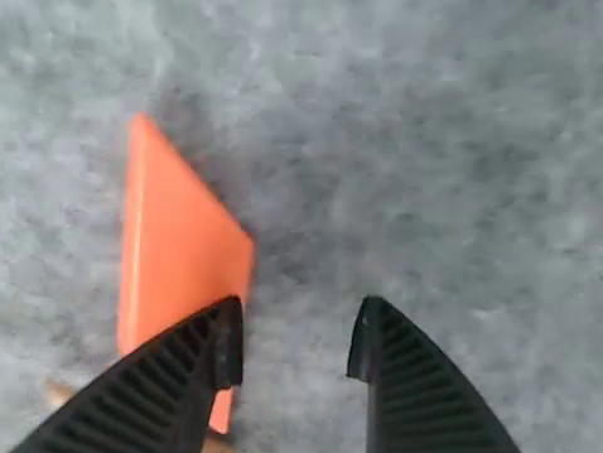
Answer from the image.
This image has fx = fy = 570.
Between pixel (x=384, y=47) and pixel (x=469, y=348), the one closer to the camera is pixel (x=384, y=47).
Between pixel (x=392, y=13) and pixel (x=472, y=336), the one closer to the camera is pixel (x=392, y=13).
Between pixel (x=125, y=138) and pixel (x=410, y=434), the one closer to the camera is pixel (x=410, y=434).
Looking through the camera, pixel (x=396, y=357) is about 10.5 centimetres away.
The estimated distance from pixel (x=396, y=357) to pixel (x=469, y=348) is 3.5 centimetres.
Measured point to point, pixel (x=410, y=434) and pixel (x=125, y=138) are 7.6 centimetres apart.
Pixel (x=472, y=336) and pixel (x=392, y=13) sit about 7.3 centimetres from each other.
